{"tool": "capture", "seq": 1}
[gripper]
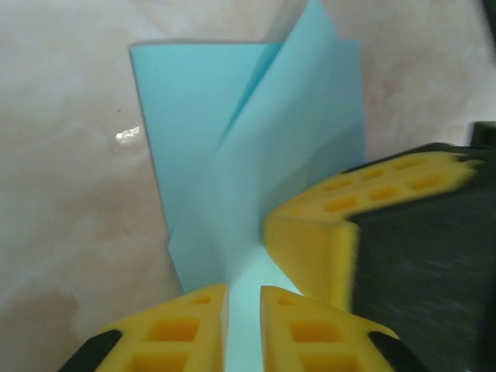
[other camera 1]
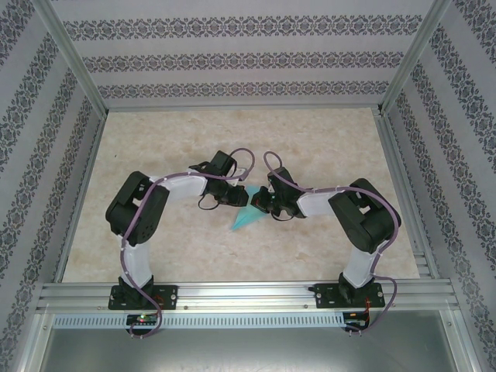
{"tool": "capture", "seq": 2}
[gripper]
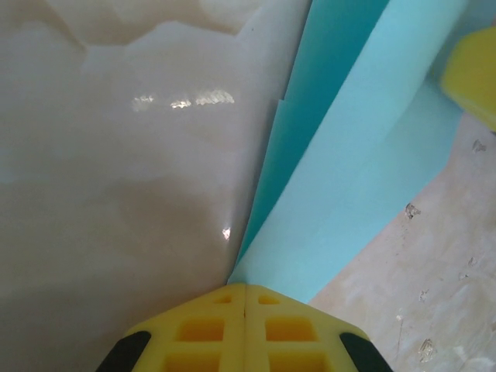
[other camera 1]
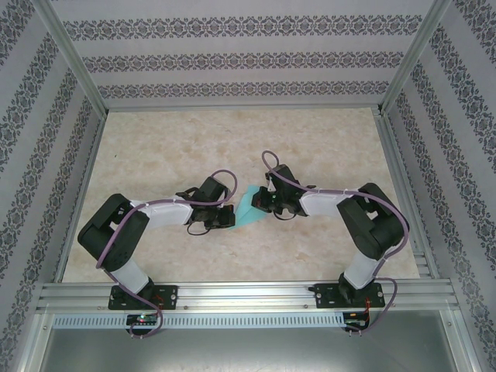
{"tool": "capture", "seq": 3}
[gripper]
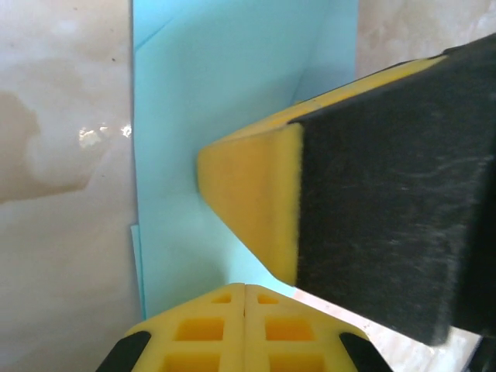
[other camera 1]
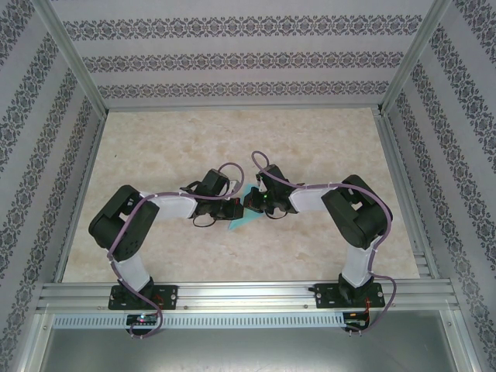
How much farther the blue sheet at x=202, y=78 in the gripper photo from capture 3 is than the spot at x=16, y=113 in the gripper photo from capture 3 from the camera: 2.4 centimeters.
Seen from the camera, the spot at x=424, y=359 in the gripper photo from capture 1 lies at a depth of 7.5 centimeters.
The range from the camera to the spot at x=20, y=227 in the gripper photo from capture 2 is 6.2 centimeters.
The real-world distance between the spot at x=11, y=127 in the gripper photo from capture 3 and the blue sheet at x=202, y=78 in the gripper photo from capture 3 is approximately 4.9 centimeters.
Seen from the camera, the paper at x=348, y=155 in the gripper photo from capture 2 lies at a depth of 10.3 centimeters.
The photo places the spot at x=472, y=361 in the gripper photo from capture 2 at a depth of 21.2 centimeters.
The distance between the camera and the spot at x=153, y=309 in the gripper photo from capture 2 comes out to 8.0 centimeters.
